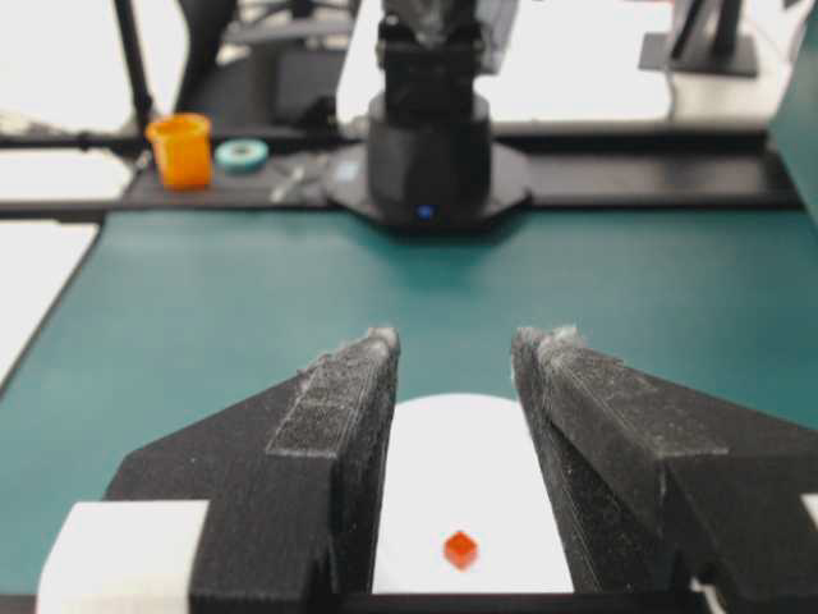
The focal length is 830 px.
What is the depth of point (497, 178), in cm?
73.5
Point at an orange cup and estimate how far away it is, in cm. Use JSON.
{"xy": [179, 151], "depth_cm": 73.9}
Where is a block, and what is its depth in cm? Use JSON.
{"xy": [460, 550], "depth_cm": 42.8}
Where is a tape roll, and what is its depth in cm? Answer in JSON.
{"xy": [240, 155], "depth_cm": 79.6}
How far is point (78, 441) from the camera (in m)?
0.525
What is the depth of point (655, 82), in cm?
107.6
